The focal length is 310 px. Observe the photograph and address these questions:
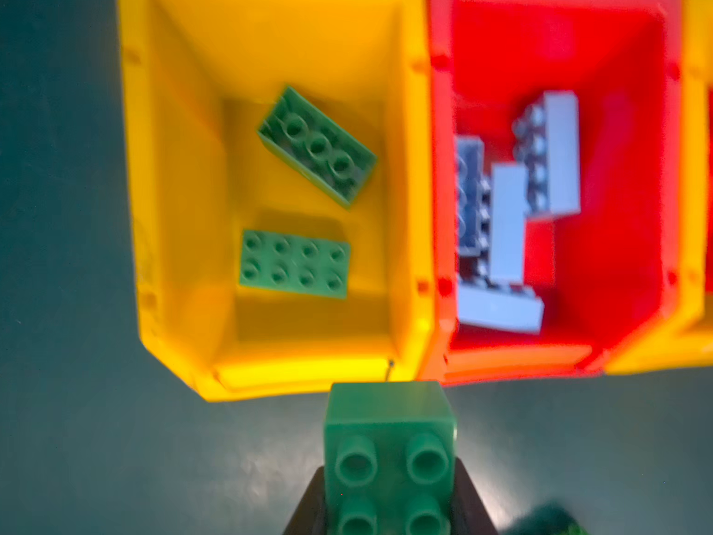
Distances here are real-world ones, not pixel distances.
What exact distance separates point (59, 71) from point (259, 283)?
17.1 centimetres

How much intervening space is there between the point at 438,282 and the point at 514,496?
19.3cm

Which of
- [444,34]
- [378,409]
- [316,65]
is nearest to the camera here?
[378,409]

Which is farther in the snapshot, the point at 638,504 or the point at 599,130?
the point at 638,504

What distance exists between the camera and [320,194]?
21.2cm

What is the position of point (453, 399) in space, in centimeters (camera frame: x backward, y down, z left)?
(-21.4, 8.9, -7.0)

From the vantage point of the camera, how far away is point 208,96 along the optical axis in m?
0.187

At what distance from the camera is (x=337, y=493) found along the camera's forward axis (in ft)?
0.227

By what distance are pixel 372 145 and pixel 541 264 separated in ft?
0.466

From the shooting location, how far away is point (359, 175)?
0.655 ft

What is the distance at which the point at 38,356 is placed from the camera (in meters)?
0.212

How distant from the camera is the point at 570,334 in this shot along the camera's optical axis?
18.0cm

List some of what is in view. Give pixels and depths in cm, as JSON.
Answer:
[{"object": "red container", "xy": [616, 233], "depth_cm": 16.2}, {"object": "green lego", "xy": [388, 454], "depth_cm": 6.8}]

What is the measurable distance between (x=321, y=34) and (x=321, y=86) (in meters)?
0.037

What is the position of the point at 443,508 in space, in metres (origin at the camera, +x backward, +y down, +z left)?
(-0.069, 0.053, -0.021)

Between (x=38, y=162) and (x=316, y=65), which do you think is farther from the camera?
(x=38, y=162)

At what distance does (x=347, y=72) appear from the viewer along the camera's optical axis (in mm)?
183

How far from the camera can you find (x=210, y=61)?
0.579ft
